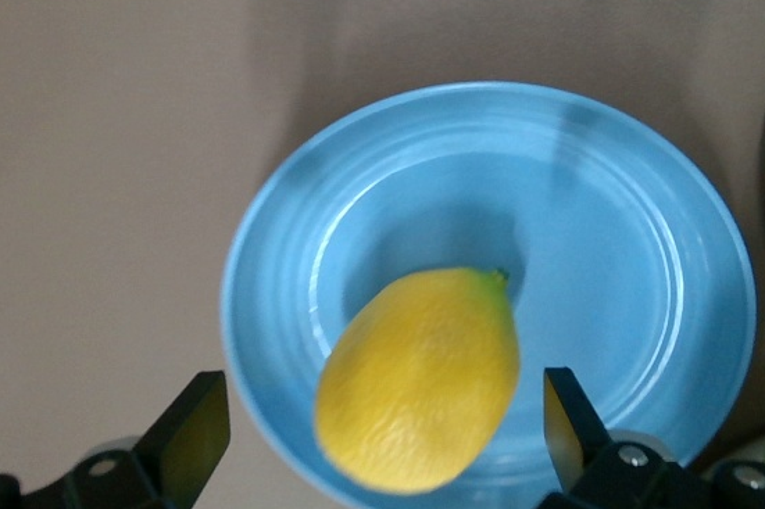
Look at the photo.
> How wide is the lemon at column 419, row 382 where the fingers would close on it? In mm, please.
It's about 58 millimeters across.
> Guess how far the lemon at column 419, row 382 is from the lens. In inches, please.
Its depth is about 6.3 inches.
